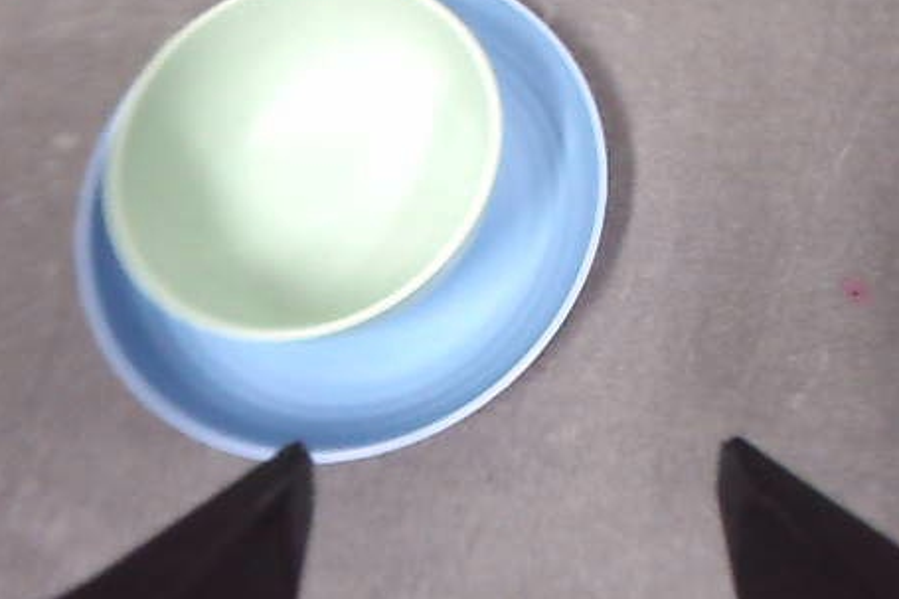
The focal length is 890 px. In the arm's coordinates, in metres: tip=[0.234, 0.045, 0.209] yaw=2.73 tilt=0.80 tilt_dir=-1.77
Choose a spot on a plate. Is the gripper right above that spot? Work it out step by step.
Plate: at (370, 388)
Spot straight below the gripper: (631, 568)
Gap right in the image ≈ -0.090 m
Gap up in the image ≈ 0.062 m
Image right, in the arm's axes = (cos(yaw), sin(yaw)) = (cos(2.73), sin(2.73)) = (-0.916, 0.400)
Image up, in the arm's axes = (-sin(yaw), cos(yaw)) = (-0.400, -0.916)
Move = gap right × image right + gap up × image up = -0.090 × (-0.916, 0.400) + 0.062 × (-0.400, -0.916) = (0.058, -0.093) m
Goal = tip + move = (0.234, 0.045) + (0.058, -0.093) = (0.292, -0.048) m
Distance to move = √(0.058² + (-0.093)²) = 0.110 m
Lined up (within 0.02 m)? 0.110 ≥ 0.02, so no
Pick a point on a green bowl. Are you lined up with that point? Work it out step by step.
Green bowl: at (305, 149)
Spot straight below the gripper: (631, 568)
Gap right in the image ≈ -0.125 m
Gap up in the image ≈ 0.164 m
Image right, in the arm's axes = (cos(yaw), sin(yaw)) = (cos(2.73), sin(2.73)) = (-0.916, 0.400)
Image up, in the arm's axes = (-sin(yaw), cos(yaw)) = (-0.400, -0.916)
Move = gap right × image right + gap up × image up = -0.125 × (-0.916, 0.400) + 0.164 × (-0.400, -0.916) = (0.049, -0.200) m
Goal = tip + move = (0.234, 0.045) + (0.049, -0.200) = (0.283, -0.155) m
Distance to move = √(0.049² + (-0.200)²) = 0.206 m
Lined up (within 0.02 m)? 0.206 ≥ 0.02, so no
